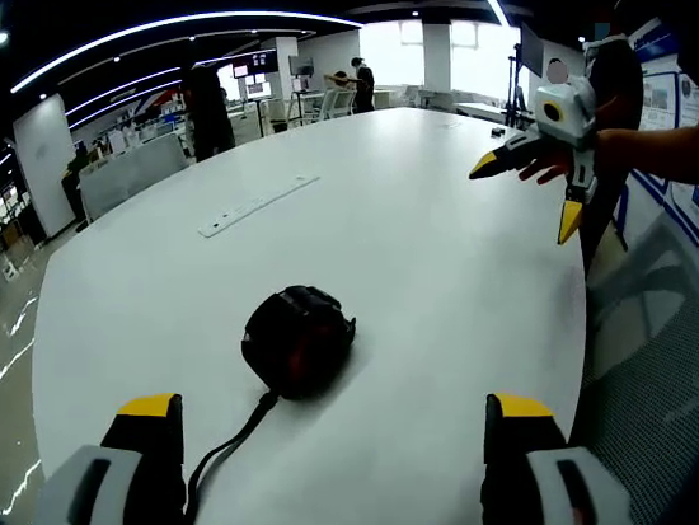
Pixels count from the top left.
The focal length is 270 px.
For the log: distance between the tape measure @ (298, 338) and the surface at (547, 395), in cm? No need to be exact. 24 cm.
Work out how far the tape measure @ (298, 338) is from the camera's viewpoint. (in cm) No need to be exact. 17 cm.
Answer this for the image: the surface at (190, 473) closer to the camera than the surface at (540, 106)? Reply YES or NO. YES.
